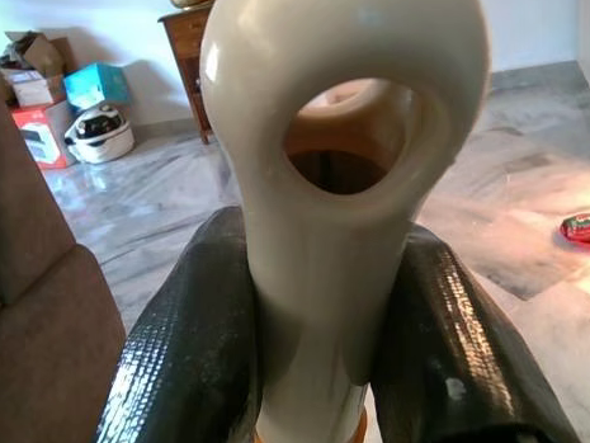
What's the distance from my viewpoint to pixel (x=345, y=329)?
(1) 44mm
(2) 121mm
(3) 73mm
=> (3)
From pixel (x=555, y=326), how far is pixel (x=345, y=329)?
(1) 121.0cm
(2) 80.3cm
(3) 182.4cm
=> (1)
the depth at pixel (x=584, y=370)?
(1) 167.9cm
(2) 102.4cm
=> (2)
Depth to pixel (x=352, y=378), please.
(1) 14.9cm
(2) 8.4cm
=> (2)
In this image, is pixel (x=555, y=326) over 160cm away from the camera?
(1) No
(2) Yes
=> (1)
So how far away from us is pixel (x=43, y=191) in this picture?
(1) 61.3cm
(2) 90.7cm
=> (2)
